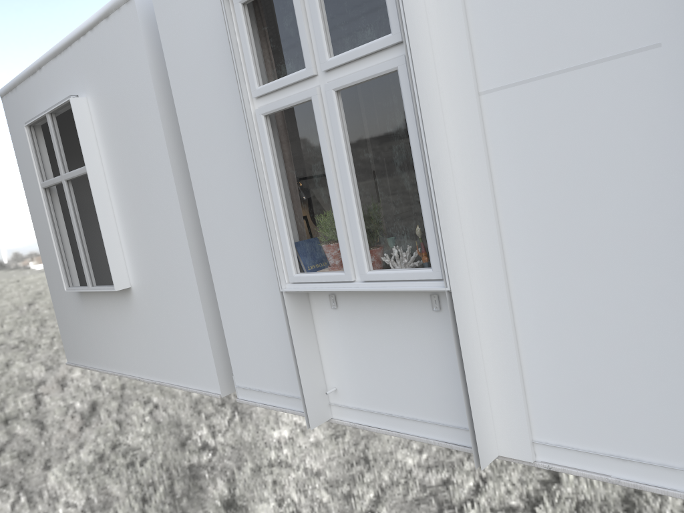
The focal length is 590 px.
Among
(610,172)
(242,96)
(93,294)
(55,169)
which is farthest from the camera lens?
(55,169)

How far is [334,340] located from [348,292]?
1.55 ft

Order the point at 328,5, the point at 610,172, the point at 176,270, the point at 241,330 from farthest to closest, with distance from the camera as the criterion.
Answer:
1. the point at 176,270
2. the point at 241,330
3. the point at 328,5
4. the point at 610,172

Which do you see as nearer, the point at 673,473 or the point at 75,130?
the point at 673,473

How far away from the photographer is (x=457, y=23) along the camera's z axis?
7.54 feet

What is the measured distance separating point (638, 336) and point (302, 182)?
165cm

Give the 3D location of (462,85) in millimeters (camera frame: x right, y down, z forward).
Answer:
(476, -669, 2340)

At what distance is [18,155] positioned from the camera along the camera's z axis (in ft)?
19.2

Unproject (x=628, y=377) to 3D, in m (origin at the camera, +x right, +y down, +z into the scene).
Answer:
(1.05, 0.45, 2.17)

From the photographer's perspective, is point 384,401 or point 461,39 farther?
point 384,401

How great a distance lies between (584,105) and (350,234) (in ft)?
3.87

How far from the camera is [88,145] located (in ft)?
15.0

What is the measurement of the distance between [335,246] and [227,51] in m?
1.32

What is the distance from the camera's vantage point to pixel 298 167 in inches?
117

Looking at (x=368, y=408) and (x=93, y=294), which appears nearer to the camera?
(x=368, y=408)

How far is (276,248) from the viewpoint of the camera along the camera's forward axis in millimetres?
3148

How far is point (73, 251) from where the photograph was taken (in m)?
6.25

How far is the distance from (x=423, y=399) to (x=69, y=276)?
388 centimetres

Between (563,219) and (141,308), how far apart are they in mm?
3541

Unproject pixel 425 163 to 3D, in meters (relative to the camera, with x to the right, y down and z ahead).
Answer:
(0.34, -0.36, 2.38)

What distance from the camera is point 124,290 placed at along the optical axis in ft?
16.0

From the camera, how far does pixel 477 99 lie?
2.32m

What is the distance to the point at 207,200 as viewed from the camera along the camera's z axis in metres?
3.77
